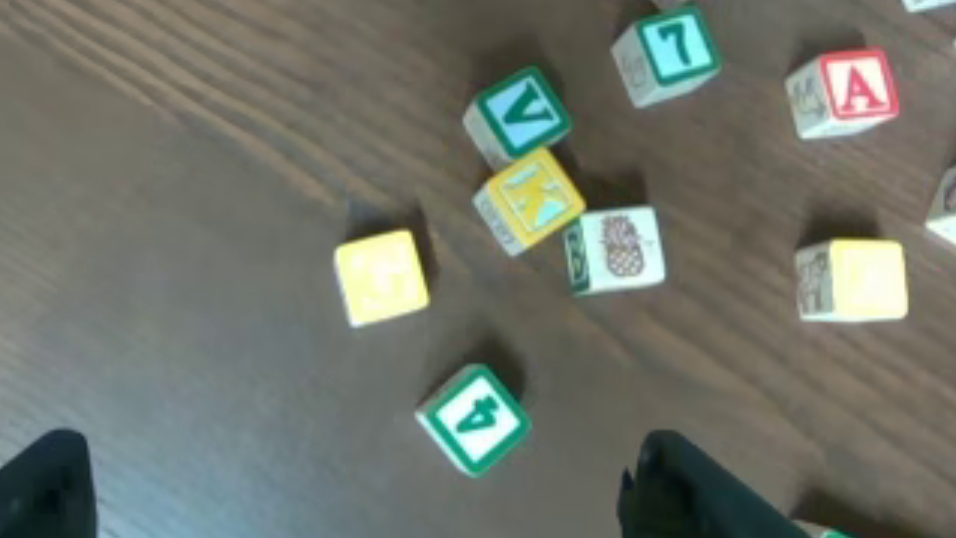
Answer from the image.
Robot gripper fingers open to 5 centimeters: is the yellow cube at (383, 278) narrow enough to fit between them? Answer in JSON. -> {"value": true}
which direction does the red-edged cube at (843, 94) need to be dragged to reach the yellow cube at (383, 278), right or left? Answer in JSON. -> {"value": "left"}
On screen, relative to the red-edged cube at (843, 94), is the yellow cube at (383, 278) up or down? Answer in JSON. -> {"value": "down"}
